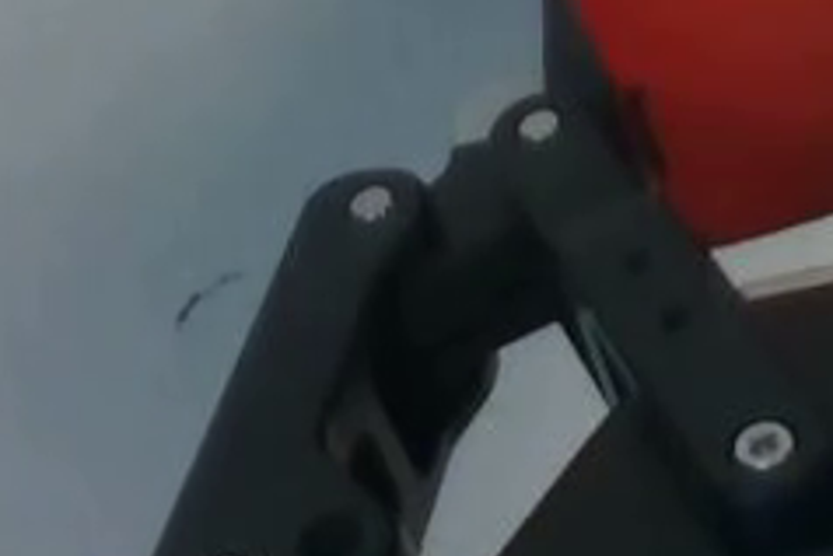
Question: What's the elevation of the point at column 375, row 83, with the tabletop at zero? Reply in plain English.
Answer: The point at column 375, row 83 is 0.000 m above the tabletop.

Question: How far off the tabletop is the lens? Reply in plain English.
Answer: The lens's height over the tabletop is 0.281 m.

